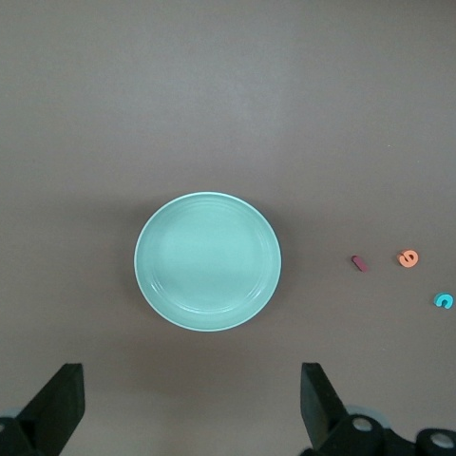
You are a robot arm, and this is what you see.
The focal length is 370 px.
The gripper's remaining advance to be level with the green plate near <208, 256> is 35.6 cm.
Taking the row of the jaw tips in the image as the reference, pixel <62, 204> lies above it.
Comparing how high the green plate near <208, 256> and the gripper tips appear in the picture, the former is higher.
